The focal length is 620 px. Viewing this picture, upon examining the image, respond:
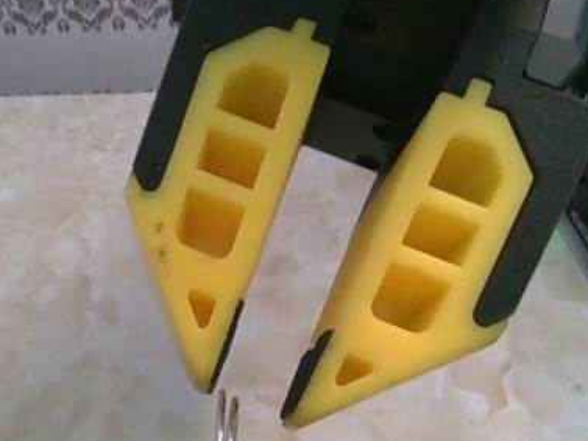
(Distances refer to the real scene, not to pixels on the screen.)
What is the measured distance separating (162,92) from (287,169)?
25 mm

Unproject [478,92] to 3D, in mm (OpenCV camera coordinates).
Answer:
(30, -21, 108)

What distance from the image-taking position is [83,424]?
266mm

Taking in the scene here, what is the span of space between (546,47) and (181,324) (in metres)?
0.076

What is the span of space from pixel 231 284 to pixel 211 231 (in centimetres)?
1.3

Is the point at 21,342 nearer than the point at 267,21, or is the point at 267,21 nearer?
the point at 267,21

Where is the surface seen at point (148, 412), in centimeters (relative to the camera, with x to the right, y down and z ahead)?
(-6.7, 8.9, 27.4)

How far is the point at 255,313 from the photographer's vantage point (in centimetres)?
33.3

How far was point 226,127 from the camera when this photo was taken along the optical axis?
0.106 metres

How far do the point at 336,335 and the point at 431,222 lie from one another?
0.99 inches

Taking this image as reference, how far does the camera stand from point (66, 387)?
28.5 centimetres

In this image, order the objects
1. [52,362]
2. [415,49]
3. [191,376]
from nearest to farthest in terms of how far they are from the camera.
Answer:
[191,376]
[415,49]
[52,362]

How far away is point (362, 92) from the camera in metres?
0.146

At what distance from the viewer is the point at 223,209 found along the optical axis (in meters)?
0.107

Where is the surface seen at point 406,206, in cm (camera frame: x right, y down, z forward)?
(1.8, -0.2, 10.5)

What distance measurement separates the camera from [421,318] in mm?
109

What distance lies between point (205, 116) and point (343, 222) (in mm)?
306

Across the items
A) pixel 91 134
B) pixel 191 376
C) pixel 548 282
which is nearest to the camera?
pixel 191 376

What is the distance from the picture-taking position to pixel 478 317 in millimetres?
104

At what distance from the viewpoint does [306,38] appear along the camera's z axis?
11.0cm

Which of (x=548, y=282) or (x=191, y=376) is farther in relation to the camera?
(x=548, y=282)

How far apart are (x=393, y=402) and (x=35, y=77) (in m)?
0.557

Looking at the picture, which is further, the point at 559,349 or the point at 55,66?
the point at 55,66
